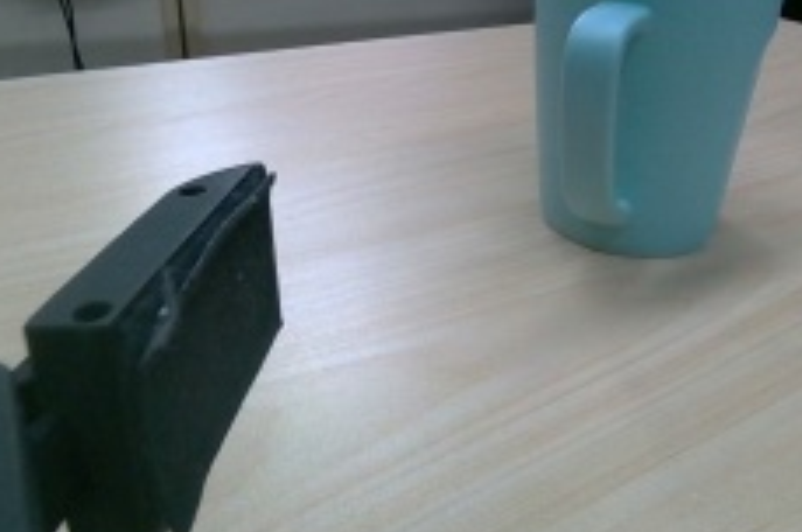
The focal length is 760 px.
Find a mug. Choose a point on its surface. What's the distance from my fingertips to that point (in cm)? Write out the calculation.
Where the fingertips would meet: pixel (552, 208), depth ≈ 11.4 cm
Mug: pixel (649, 36), depth ≈ 23.4 cm
Forward = object depth - fingertip depth = 23.4 - 11.4 = 12.0 cm
Right of the fingertips ≈ 4.0 cm
Down from the fingertips ≈ -4.5 cm
Distance = √(forward² + right² + down²) = √(12.0² + 4.0² + (-4.5)²) = 13.4 cm
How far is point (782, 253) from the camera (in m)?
0.28
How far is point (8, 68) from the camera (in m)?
1.26
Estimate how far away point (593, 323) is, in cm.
23.4
